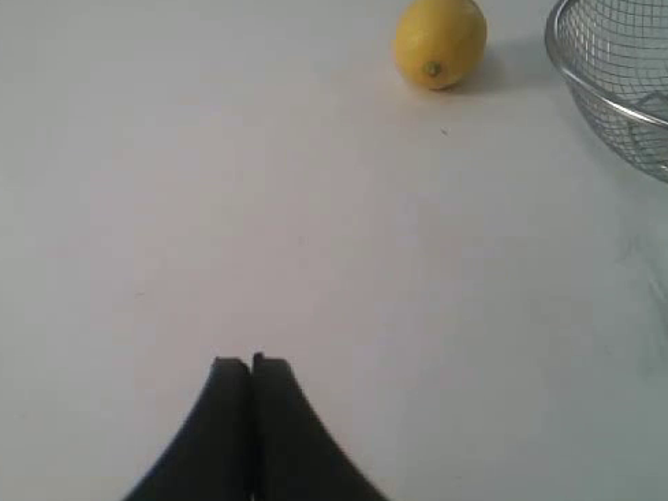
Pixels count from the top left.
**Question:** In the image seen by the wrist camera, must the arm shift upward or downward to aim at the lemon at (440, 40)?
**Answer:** up

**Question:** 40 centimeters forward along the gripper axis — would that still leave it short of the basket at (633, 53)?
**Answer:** no

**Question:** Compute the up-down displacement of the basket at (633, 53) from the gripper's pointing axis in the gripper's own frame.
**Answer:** 2.7 centimeters up

